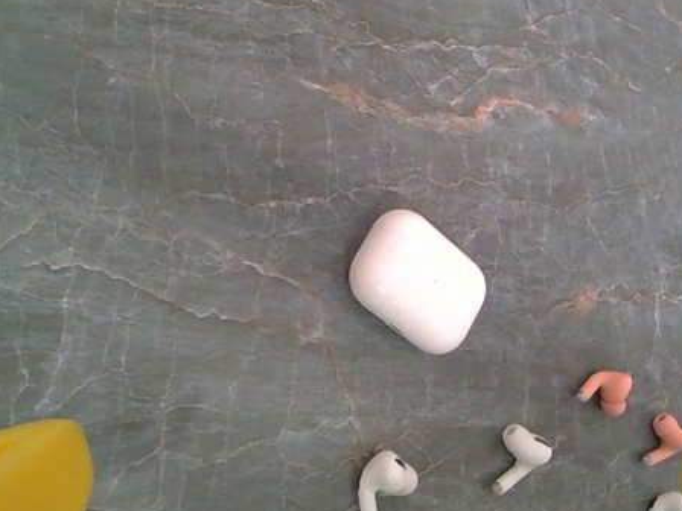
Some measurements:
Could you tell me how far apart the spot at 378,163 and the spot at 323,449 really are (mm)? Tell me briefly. About 119 millimetres.
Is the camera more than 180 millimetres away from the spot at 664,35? yes
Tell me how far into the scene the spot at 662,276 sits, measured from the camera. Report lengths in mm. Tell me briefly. Roughly 343 millimetres.
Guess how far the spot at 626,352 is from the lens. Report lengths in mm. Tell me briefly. Close to 321 millimetres.
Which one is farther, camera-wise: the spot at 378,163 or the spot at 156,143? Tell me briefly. The spot at 378,163, I'd say.
